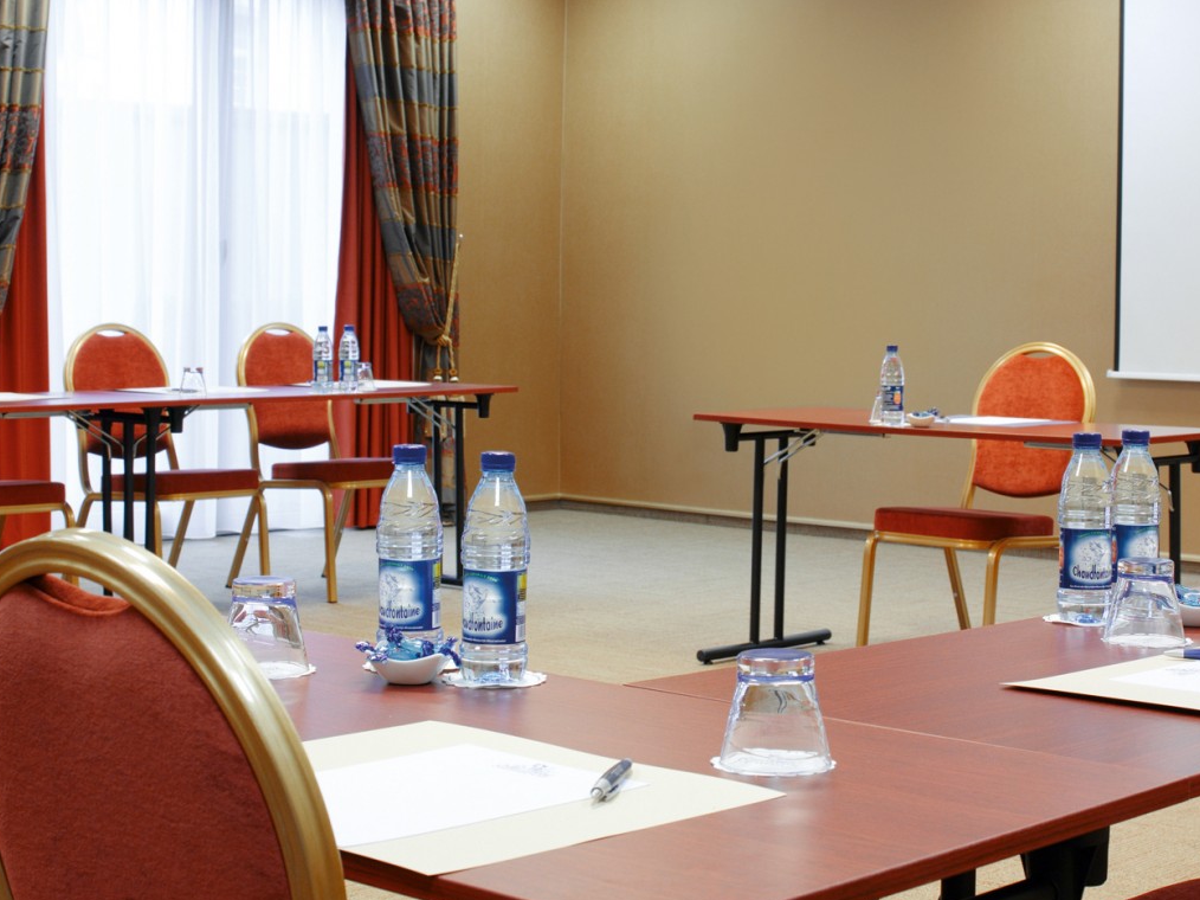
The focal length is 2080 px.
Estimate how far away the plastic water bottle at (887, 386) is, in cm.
642.6
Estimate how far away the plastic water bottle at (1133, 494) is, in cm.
274.6
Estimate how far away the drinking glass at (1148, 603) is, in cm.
244.7
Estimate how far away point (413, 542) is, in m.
2.096
